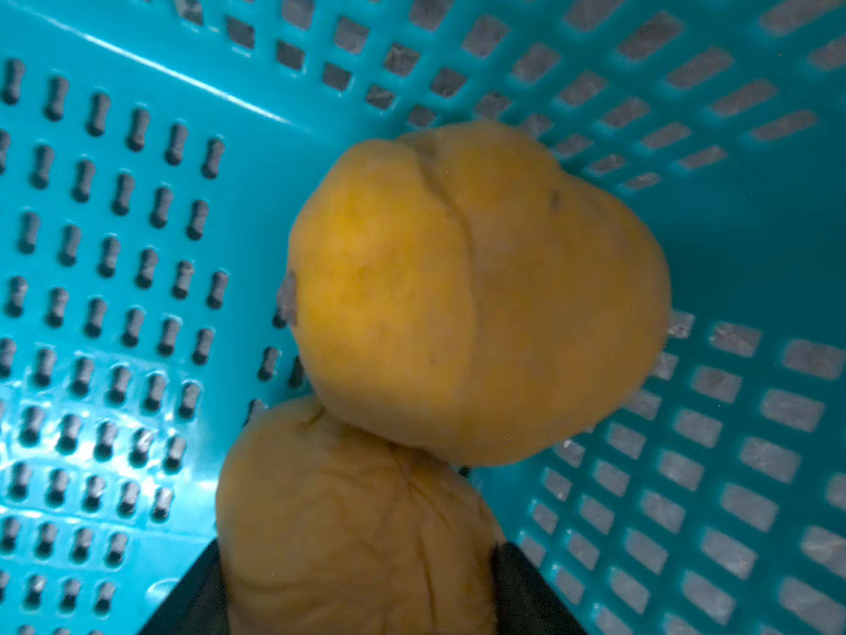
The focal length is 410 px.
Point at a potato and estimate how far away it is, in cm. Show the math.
Position in the image: (358, 534)
Edges: (220, 544), (496, 544)
Apparent size = 496 − 220 = 276 px
Actual size ≈ 5.3 cm
Distance = focal length × actual size ÷ apparent size = 410 × 5.3 ÷ 276 = 7.9 cm
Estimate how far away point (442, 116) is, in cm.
9.3
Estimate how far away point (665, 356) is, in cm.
11.0
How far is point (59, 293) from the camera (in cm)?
10.4
